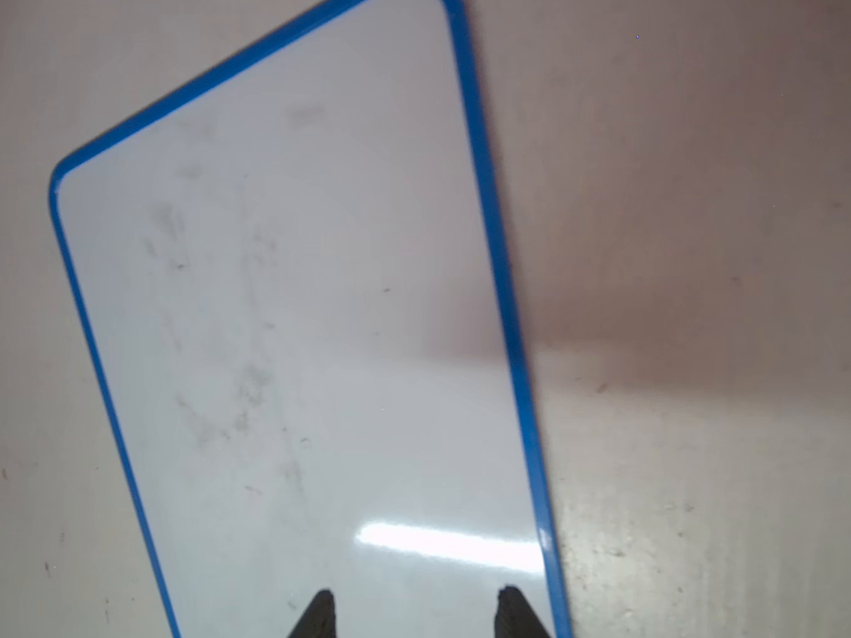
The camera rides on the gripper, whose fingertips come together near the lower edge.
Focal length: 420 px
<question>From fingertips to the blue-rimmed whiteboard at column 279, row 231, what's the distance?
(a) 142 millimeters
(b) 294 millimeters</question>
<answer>a</answer>
